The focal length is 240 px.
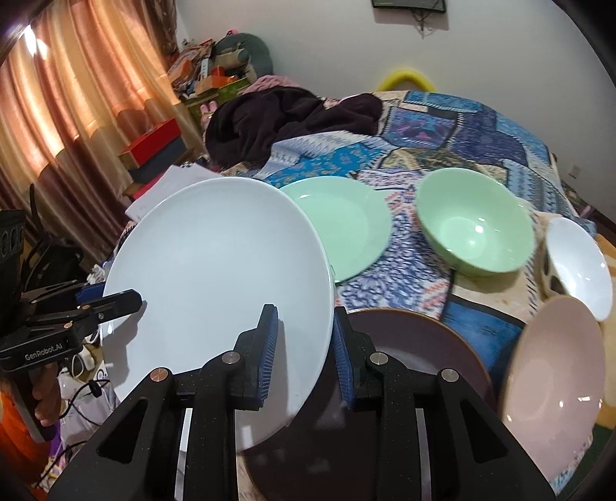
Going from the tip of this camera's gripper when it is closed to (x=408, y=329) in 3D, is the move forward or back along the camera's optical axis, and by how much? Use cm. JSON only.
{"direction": "forward", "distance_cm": 4.0}

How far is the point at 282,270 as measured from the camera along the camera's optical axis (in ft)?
0.441

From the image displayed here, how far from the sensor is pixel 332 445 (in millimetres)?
139

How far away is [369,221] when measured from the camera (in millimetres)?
280

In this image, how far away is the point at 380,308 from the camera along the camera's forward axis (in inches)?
7.25

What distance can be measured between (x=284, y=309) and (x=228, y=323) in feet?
0.130

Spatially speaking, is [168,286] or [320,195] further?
[320,195]

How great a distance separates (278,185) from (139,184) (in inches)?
33.49

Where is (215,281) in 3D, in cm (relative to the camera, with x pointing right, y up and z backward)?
(-5.7, -1.7, -15.1)

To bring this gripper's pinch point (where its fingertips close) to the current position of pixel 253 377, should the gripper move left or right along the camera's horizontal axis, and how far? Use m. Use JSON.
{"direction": "left", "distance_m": 0.017}

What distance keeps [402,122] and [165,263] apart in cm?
65.8

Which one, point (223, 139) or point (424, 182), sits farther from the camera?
point (223, 139)

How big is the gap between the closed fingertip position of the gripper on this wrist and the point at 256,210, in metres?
0.073

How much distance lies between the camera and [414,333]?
0.544ft

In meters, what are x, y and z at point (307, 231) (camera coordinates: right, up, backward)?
(0.003, 0.014, -0.129)

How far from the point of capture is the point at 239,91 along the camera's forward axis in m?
1.216

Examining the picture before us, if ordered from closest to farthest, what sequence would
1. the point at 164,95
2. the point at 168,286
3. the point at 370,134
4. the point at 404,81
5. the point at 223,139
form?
the point at 168,286, the point at 370,134, the point at 223,139, the point at 404,81, the point at 164,95

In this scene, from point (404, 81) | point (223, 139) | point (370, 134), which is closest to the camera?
point (370, 134)

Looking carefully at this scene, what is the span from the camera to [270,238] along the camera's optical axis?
14.1 cm

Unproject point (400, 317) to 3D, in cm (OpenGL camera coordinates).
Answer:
(7.9, -4.9, -17.5)

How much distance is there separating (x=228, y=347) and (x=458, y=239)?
25.5cm

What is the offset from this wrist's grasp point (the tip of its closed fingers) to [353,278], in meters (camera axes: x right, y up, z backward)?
(0.049, 0.014, -0.101)

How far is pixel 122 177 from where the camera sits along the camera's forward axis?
115.8cm

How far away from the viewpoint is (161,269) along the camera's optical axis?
0.534ft

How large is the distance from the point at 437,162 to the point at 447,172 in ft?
0.463

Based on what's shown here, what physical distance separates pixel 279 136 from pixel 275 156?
0.329 ft
